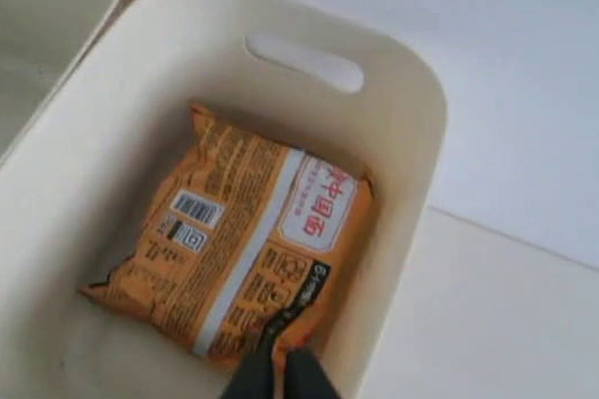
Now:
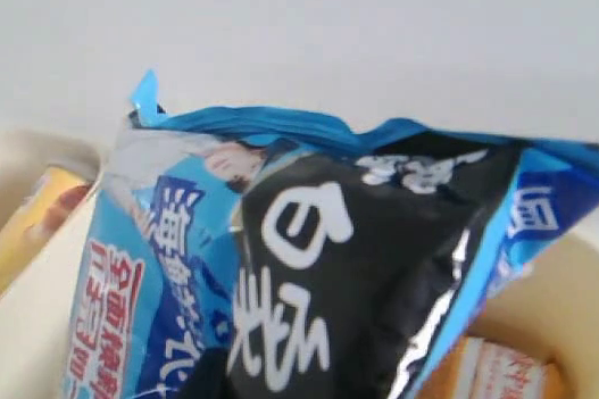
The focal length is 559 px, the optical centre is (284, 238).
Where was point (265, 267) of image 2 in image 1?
moved
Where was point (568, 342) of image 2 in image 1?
[384, 160]
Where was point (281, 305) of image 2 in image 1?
moved
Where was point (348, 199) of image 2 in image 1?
moved
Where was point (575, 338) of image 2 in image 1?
[391, 155]
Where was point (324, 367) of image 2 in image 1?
moved
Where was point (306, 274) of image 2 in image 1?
moved
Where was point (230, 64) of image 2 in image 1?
out of view
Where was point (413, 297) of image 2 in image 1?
moved
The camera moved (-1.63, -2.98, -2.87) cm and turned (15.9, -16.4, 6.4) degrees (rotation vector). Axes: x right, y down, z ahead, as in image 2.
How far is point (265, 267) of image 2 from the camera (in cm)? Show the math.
Match in image 1: it moved, so can't triangulate
Depth by eye: about 8.3 cm
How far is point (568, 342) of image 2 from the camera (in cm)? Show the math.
Match in image 1: (384, 160)
Lens distortion: small
Corrected for the turn = (384, 160) rotated by (-15.9, 16.4, -6.4) degrees = (562, 296)
Shift in y = 296 - 342 = -46 px
Pixels from centre = 296 - 238 = 58 px
Depth = (focal length * move down - pixels from centre * move ahead) / shift = (559 * (-2.98) - 58 * (-2.87)) / (-46) = (-1665.82 - (-166.46)) / (-46) = -1499.36 / (-46) = 32.6 cm
